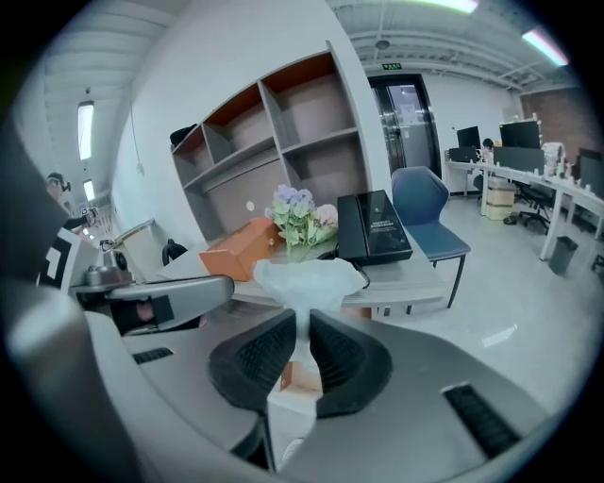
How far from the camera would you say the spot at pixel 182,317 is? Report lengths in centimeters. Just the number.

8.4

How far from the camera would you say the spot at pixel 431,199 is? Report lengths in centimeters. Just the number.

78.9

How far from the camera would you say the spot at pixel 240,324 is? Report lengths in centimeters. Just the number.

7.0

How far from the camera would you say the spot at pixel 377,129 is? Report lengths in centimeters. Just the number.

40.0

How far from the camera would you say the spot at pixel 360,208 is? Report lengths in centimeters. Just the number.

30.1

